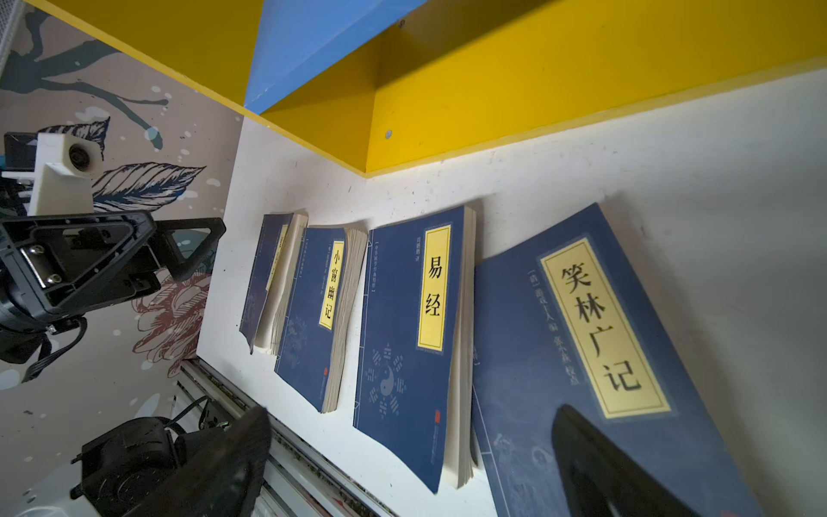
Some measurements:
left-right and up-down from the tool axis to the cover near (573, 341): right: 3.9 in, down: 1.4 in
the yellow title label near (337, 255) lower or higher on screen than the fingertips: higher
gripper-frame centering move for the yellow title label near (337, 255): left: 3.2 in, down: 2.5 in
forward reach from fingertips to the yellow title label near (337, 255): 9.2 in
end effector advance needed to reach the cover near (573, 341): 2.8 in
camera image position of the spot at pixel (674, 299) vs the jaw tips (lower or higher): higher
